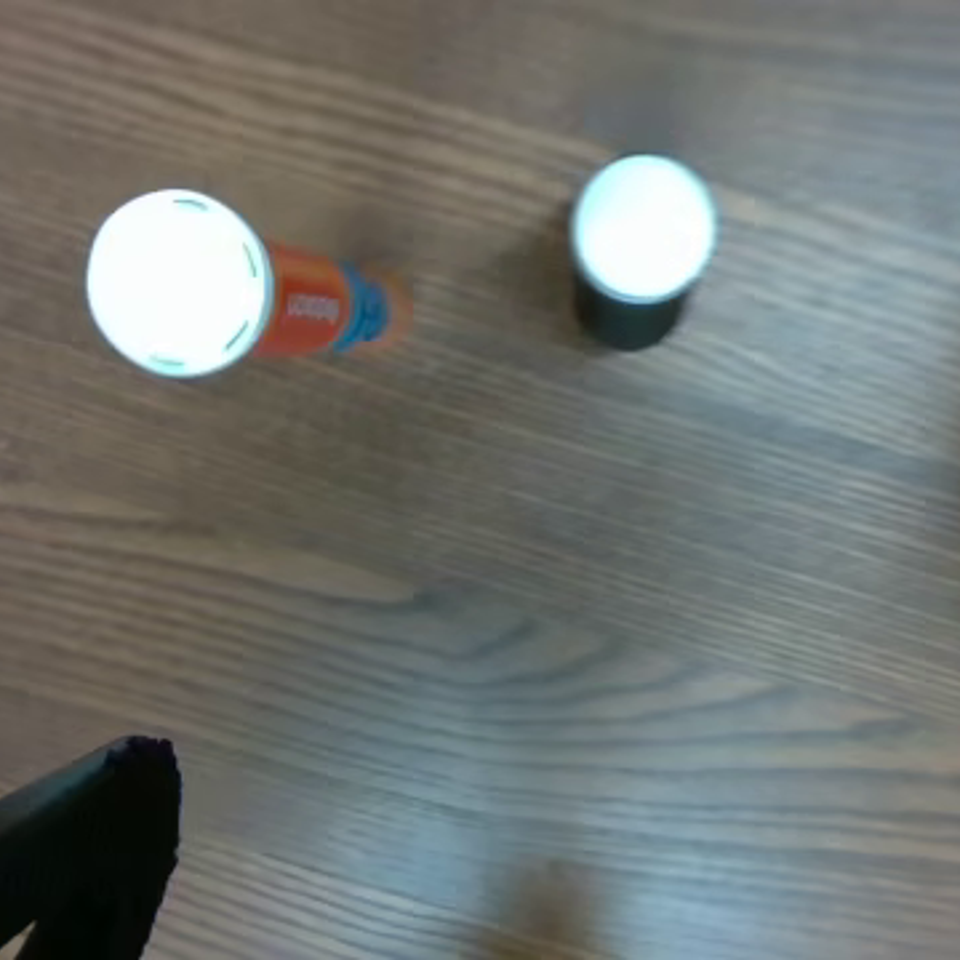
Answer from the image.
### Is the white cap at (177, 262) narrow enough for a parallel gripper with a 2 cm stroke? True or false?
False.

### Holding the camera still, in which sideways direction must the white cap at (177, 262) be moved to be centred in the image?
Right.

